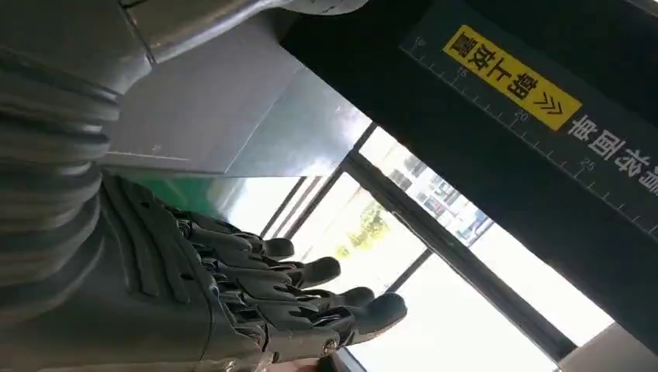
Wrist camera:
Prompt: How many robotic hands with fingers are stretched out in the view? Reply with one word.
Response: One

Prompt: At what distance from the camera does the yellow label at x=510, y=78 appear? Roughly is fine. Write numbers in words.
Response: Seven inches

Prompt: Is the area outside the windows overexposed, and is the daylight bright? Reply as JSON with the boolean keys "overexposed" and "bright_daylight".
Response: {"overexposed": true, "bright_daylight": true}

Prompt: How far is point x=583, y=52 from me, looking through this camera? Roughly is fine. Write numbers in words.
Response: Seven inches

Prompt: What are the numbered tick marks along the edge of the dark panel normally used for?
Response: Measuring length

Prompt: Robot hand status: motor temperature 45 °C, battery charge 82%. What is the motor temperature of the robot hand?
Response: 45 °C

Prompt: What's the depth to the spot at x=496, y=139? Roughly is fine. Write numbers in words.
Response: Eight inches

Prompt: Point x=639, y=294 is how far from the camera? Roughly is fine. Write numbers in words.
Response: Seven inches

